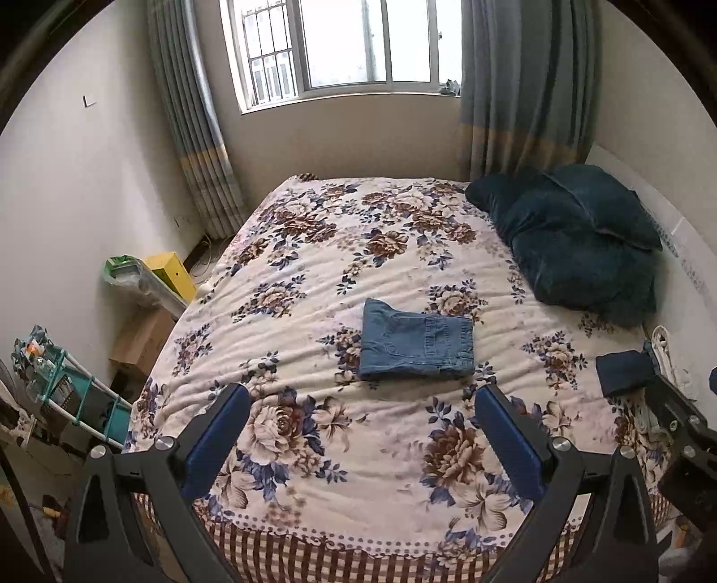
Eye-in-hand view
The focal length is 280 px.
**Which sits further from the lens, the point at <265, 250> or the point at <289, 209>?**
the point at <289, 209>

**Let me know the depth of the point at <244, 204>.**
80.7 inches

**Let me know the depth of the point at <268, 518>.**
18.3 inches

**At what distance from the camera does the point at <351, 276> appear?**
38.2 inches

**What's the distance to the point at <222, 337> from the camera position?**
32.5 inches

